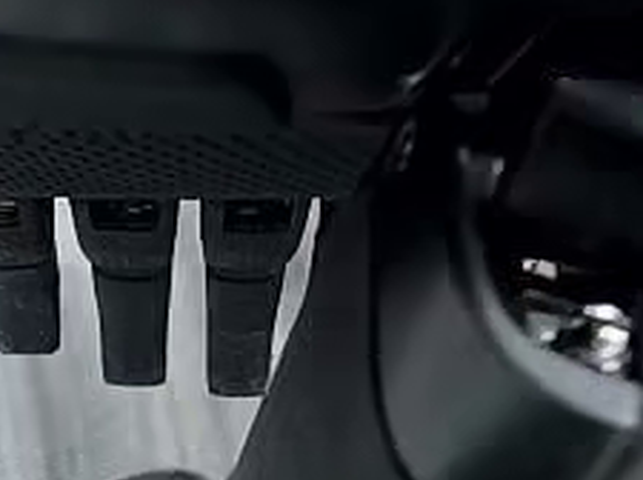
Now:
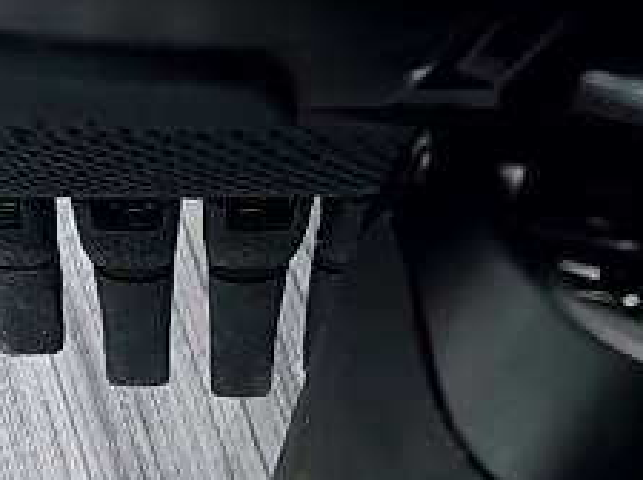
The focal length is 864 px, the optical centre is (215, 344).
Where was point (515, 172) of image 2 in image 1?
on the gripper
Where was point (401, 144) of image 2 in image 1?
on the gripper
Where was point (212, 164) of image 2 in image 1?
on the gripper
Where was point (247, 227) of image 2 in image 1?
on the gripper
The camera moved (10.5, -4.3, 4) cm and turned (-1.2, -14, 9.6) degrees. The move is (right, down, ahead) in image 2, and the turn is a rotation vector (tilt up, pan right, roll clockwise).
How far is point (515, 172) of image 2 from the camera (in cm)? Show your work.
Same point in image 1: it moves with the camera, so can't triangulate
Depth by eye ≈ 6.1 cm
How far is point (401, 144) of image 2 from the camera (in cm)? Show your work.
Same point in image 1: it moves with the camera, so can't triangulate
Depth by eye ≈ 7.1 cm
